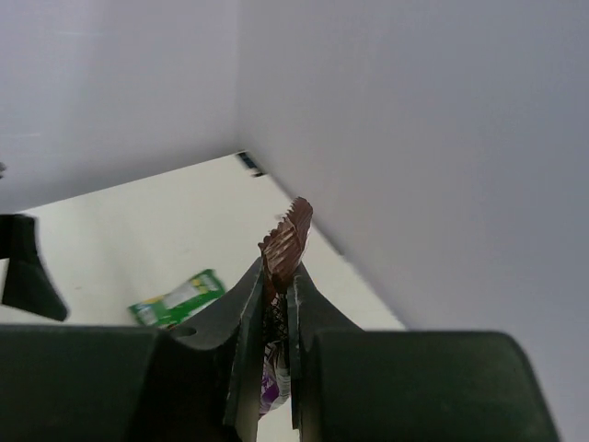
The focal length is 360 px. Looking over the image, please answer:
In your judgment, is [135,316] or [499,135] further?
[135,316]

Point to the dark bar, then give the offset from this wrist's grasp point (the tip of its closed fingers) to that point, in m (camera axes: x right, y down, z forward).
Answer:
(283, 244), offset (0.003, -0.010, -0.028)

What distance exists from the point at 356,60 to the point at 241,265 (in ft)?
1.443

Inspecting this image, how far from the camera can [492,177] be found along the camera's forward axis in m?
0.463

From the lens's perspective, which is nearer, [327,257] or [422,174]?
[422,174]

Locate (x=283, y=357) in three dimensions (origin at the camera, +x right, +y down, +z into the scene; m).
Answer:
(-0.004, 0.046, 0.125)

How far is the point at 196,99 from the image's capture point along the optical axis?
2.870 ft

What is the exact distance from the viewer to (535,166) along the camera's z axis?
0.417 metres

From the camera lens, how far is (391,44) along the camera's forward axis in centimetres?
52.1

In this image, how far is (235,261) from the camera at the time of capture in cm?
75.0

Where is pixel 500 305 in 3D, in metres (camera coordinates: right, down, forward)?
(0.297, 0.114, 0.516)

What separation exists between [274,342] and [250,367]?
0.028 metres

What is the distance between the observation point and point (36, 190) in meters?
0.801

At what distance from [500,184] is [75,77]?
77.0cm

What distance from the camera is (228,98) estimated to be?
92.3cm

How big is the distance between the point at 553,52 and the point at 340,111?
0.344 m

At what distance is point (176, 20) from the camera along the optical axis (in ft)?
2.395
